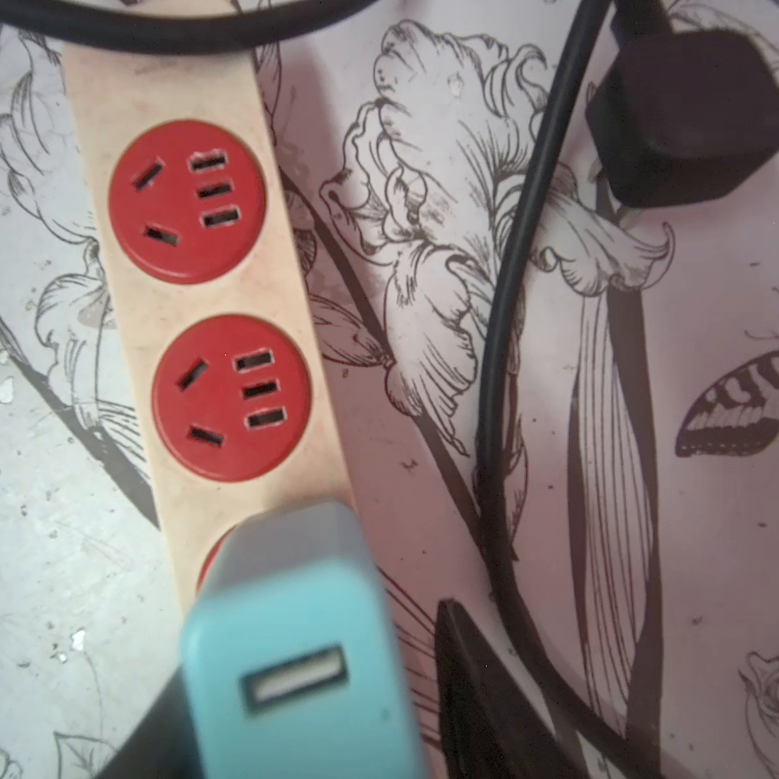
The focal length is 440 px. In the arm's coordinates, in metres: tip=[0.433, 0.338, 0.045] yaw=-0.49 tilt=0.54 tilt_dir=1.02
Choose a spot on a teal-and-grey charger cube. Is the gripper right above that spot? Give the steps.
Teal-and-grey charger cube: at (298, 608)
Spot straight below the gripper: (341, 631)
Offset right in the picture ≈ -0.007 m
Offset up in the picture ≈ 0.020 m
Picture right, in the arm's axes = (cos(yaw), sin(yaw)) = (cos(-0.49), sin(-0.49)) = (0.882, -0.471)
Picture up, in the arm's axes = (-sin(yaw), cos(yaw)) = (0.471, 0.882)
Move = offset right × picture right + offset up × picture up = -0.007 × (0.882, -0.471) + 0.020 × (0.471, 0.882) = (0.003, 0.021) m
New position = tip + move = (0.433, 0.338) + (0.003, 0.021) = (0.436, 0.359) m
Distance to move = √(0.003² + 0.021²) = 0.021 m
Lined up (within 0.02 m)? 0.021 ≥ 0.02, so no
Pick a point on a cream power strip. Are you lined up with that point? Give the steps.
Cream power strip: at (159, 82)
Spot straight below the gripper: (341, 631)
Offset right in the picture ≈ -0.045 m
Offset up in the picture ≈ 0.119 m
Picture right, in the arm's axes = (cos(yaw), sin(yaw)) = (cos(-0.49), sin(-0.49)) = (0.882, -0.471)
Picture up, in the arm's axes = (-sin(yaw), cos(yaw)) = (0.471, 0.882)
Move = offset right × picture right + offset up × picture up = -0.045 × (0.882, -0.471) + 0.119 × (0.471, 0.882) = (0.016, 0.126) m
New position = tip + move = (0.433, 0.338) + (0.016, 0.126) = (0.449, 0.464) m
Distance to move = √(0.016² + 0.126²) = 0.127 m
Lined up (within 0.02 m)? 0.127 ≥ 0.02, so no
